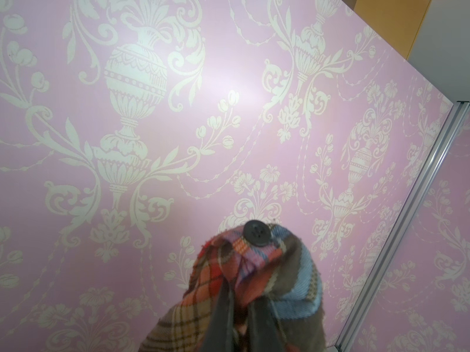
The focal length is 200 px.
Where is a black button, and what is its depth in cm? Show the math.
Pixel: (256, 232)
Edge pixels: (243, 233), (270, 233)
Span in pixels = 270 - 243 = 27 px
Real span ≈ 1.3 cm
Depth = focal length × real span / span in pixels = 200 × 1.3 / 27 = 9.6 cm
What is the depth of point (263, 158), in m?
0.419
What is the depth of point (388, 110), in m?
0.534
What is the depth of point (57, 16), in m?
0.242
